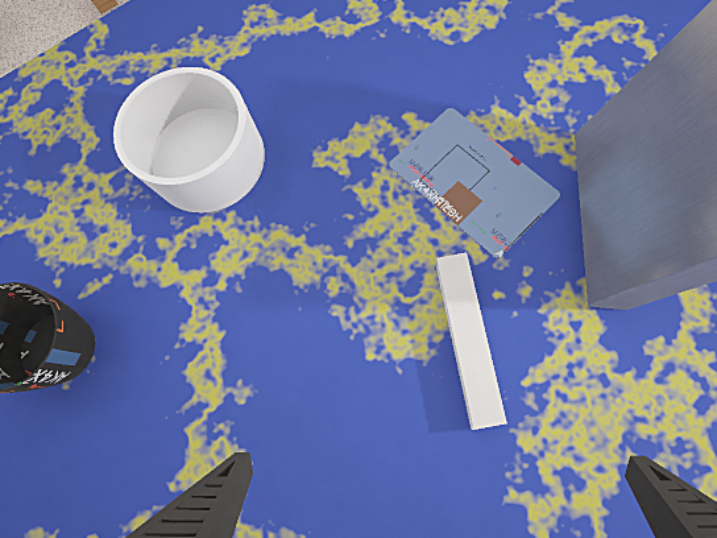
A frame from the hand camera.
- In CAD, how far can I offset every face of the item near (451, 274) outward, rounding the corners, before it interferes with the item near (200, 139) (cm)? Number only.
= 11.8
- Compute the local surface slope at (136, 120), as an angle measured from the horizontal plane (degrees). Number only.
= 88
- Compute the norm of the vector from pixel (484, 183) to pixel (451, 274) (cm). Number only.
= 6.3
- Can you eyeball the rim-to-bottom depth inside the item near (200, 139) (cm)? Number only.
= 2.8
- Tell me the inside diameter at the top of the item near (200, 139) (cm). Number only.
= 6.5
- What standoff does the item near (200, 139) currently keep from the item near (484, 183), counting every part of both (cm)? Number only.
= 7.6
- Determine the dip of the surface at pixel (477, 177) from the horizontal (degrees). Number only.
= 0
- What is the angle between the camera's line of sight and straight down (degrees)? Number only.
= 21
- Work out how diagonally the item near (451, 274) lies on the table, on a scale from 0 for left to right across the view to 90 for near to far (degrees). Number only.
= 81
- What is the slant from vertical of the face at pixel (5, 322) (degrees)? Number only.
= 13
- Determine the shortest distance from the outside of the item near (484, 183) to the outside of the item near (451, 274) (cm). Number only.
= 1.3
